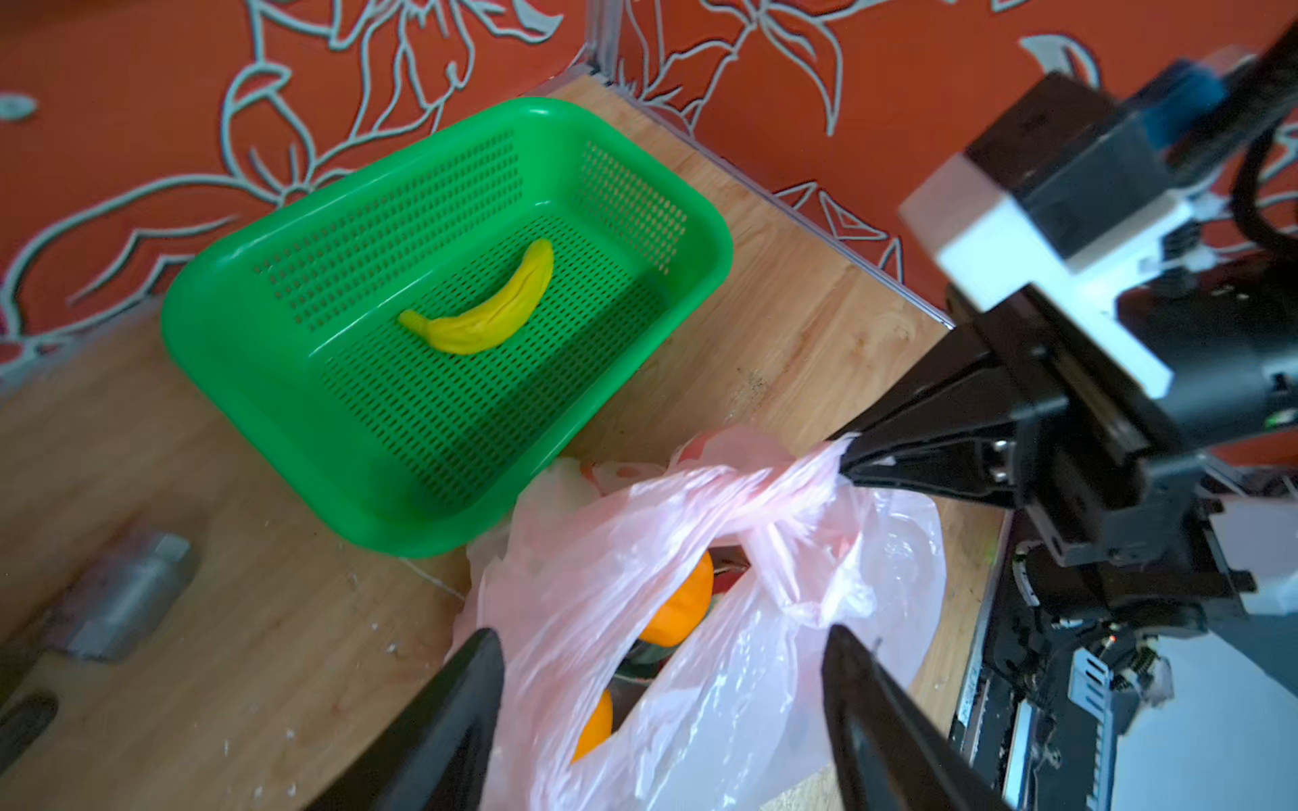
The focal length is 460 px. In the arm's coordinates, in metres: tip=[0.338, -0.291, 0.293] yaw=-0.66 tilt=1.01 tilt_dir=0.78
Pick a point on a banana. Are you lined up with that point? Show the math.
Banana: pixel (475, 330)
Where the gripper would land, going straight down: (606, 661)
Error right in the picture ≈ -0.112 m
Error up in the picture ≈ 0.241 m
Picture right, in the arm's axes = (cos(yaw), sin(yaw)) = (cos(-0.66), sin(-0.66)) = (0.790, -0.613)
Picture up, in the arm's axes = (-sin(yaw), cos(yaw)) = (0.613, 0.790)
Move = error right × picture right + error up × picture up = -0.112 × (0.790, -0.613) + 0.241 × (0.613, 0.790) = (0.059, 0.259) m
Target = tip + move = (0.338, -0.291) + (0.059, 0.259) = (0.397, -0.032) m
Distance to move = √(0.059² + 0.259²) = 0.266 m
Lined up (within 0.02 m)? 0.266 ≥ 0.02, so no
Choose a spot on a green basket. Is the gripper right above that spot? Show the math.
Green basket: pixel (407, 437)
Where the gripper would land, going straight down: (606, 661)
Error right in the picture ≈ -0.151 m
Error up in the picture ≈ 0.152 m
Picture right, in the arm's axes = (cos(yaw), sin(yaw)) = (cos(-0.66), sin(-0.66)) = (0.790, -0.613)
Picture up, in the arm's axes = (-sin(yaw), cos(yaw)) = (0.613, 0.790)
Move = error right × picture right + error up × picture up = -0.151 × (0.790, -0.613) + 0.152 × (0.613, 0.790) = (-0.026, 0.213) m
Target = tip + move = (0.338, -0.291) + (-0.026, 0.213) = (0.312, -0.078) m
Distance to move = √((-0.026)² + 0.213²) = 0.215 m
Lined up (within 0.02 m)? 0.215 ≥ 0.02, so no
